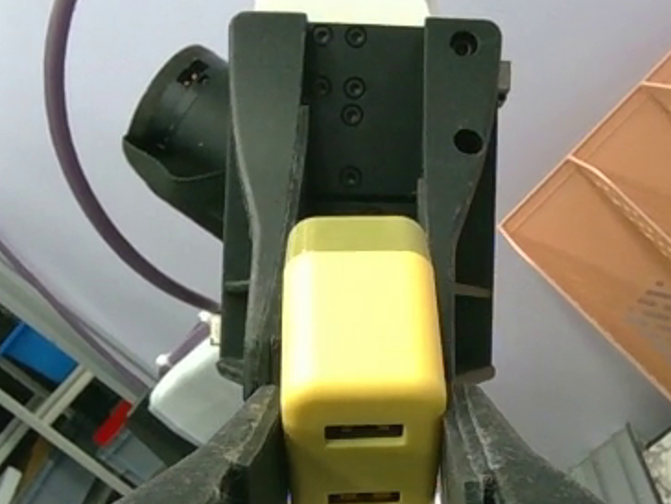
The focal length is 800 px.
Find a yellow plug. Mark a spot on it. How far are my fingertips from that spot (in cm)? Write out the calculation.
Where the fingertips would meet: pixel (369, 398), depth: about 14.9 cm
Yellow plug: pixel (364, 390), depth: about 12.1 cm
Forward = object depth - fingertip depth = 12.1 - 14.9 = -2.8 cm
Right of the fingertips: about 0.1 cm
Down from the fingertips: about -0.5 cm
Total distance = sqrt(forward^2 + right^2 + down^2) = sqrt((-2.8)^2 + 0.1^2 + (-0.5)^2) = 2.8 cm
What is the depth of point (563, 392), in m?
0.803
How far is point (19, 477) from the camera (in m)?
2.427
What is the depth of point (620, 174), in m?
0.657
